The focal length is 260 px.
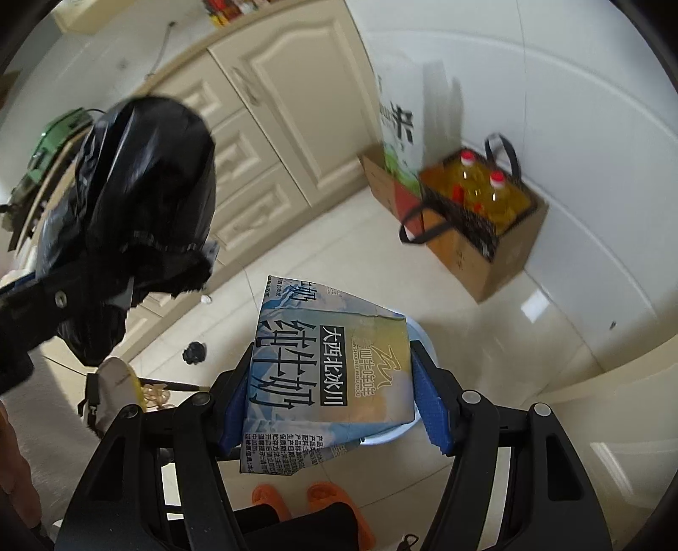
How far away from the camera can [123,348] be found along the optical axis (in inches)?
37.78

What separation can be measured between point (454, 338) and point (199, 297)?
0.96m

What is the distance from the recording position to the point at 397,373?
3.48 inches

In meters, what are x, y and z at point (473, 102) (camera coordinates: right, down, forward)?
(0.300, -0.376, 0.403)

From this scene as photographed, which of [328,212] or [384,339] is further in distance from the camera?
[328,212]

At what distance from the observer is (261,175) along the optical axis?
2.489ft

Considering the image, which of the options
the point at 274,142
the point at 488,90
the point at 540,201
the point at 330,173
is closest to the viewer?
the point at 488,90

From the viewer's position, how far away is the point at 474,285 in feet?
1.97

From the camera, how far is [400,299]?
730 mm

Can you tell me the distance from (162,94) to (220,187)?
353 mm

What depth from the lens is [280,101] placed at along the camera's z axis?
60.4cm

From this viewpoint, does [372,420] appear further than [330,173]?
No

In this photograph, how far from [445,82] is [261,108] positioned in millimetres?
483

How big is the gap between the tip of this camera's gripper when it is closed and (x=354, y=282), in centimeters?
68.5

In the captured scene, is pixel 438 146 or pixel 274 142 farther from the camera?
pixel 274 142

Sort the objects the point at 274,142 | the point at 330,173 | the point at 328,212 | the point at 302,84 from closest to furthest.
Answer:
1. the point at 302,84
2. the point at 274,142
3. the point at 330,173
4. the point at 328,212

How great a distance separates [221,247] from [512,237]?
885 mm

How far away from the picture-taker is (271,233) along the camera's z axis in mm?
948

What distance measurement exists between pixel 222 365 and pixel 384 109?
3.116 feet

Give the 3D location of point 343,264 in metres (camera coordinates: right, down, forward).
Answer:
(0.034, -0.047, 0.858)

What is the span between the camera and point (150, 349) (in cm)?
102.8

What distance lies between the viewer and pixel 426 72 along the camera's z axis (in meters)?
0.36

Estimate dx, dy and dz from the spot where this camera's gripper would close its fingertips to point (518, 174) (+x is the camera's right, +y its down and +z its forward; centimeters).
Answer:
(39.5, -25.8, 29.1)

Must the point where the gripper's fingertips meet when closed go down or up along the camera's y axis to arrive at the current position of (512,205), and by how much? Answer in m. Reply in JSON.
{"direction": "up", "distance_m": 0.194}

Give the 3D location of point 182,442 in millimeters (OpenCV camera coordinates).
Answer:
(-39, 42, 50)

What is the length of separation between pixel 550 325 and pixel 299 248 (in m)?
0.88

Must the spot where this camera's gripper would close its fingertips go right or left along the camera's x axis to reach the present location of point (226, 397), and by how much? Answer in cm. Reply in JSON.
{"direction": "left", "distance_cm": 3.4}
